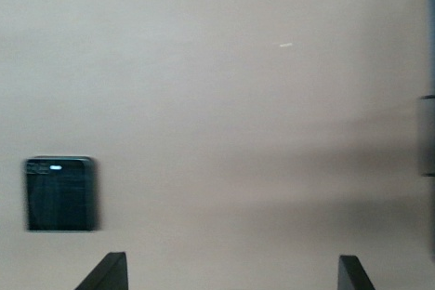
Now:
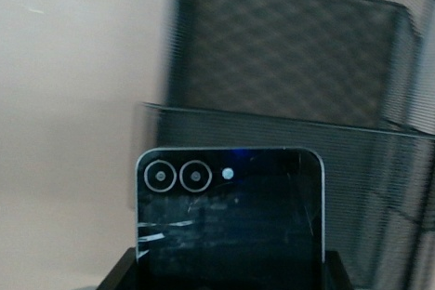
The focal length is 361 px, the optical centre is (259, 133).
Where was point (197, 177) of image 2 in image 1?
moved
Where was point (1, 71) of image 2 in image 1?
[258, 109]
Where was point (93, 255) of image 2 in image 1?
hidden
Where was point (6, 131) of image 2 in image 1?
[268, 168]
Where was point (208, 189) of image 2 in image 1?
moved
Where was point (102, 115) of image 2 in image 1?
[357, 135]
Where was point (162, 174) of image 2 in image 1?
moved
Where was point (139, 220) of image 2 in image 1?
moved
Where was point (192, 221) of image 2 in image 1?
out of view
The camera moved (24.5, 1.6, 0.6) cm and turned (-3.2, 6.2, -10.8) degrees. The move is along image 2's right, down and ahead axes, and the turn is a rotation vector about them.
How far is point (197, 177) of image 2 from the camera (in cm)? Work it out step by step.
Match in image 1: it moved, so can't triangulate
Depth ≈ 14.3 cm
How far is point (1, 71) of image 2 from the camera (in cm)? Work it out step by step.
Match in image 1: (258, 109)
Lens distortion: small
Without the rotation = (258, 109) rotated by (3.2, -6.2, 10.8) degrees = (225, 85)
Parallax in x = 225 - 1 = 224 px
Pixels from centre = 225 - 259 = -34 px
Depth = (focal length * move right - pixels from centre * move ahead) / parallax = (361 * 24.5 - (-34) * 0.6) / 224 = (8844.5 - (-20.4)) / 224 = 8864.9 / 224 = 39.6 cm
